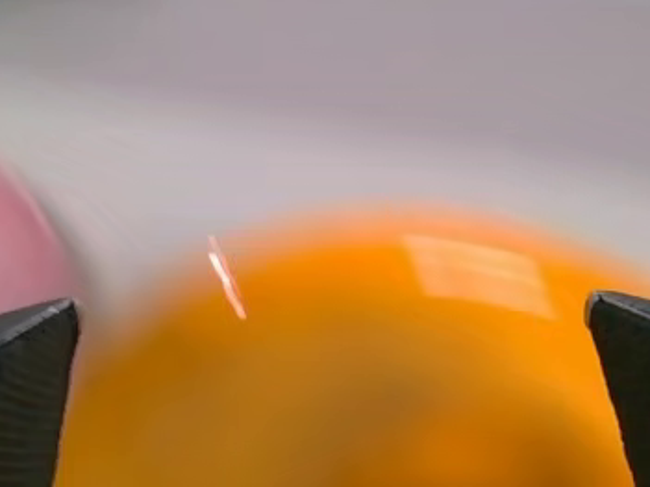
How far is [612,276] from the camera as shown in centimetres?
22.2

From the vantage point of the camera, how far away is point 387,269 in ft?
0.738

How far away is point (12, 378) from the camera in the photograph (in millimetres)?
74

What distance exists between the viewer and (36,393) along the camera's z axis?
0.080 metres

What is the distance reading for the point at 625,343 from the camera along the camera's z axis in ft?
0.312

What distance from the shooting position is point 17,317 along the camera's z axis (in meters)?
0.084
